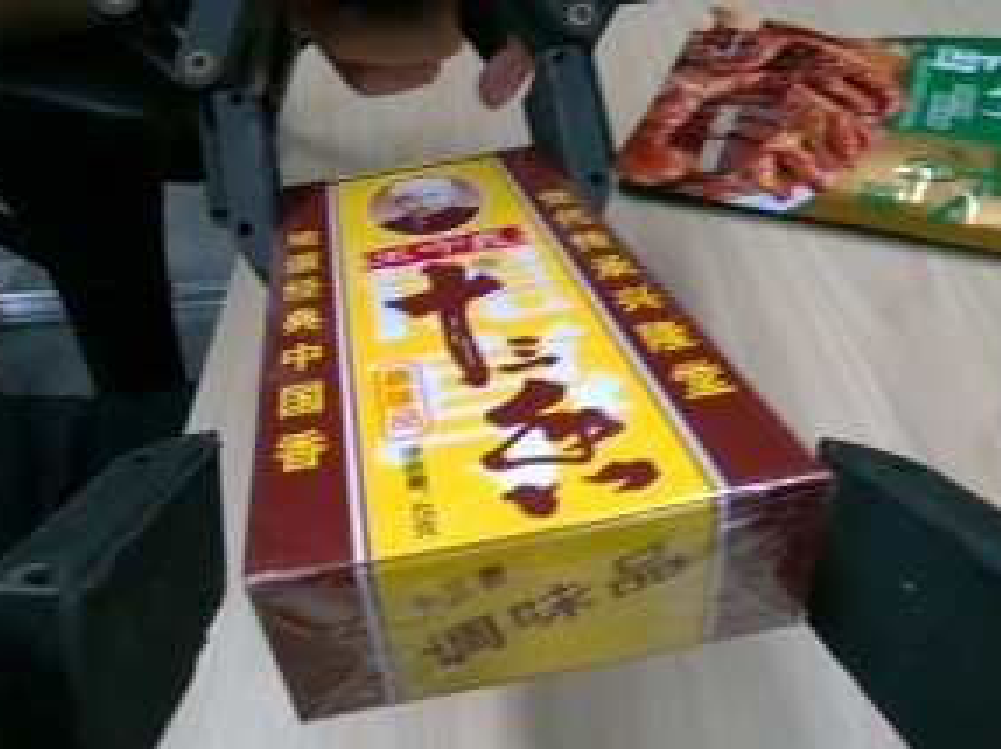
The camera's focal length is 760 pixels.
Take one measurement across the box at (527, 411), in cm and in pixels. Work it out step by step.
Actual size ~ 5.9 cm
Edges: (255, 462), (737, 372)
Size in the image = sqrt((737 - 255)**2 + (462 - 372)**2) = 490 px
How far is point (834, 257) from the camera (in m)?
0.277
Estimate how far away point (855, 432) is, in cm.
22.7
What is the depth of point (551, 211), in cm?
13.7
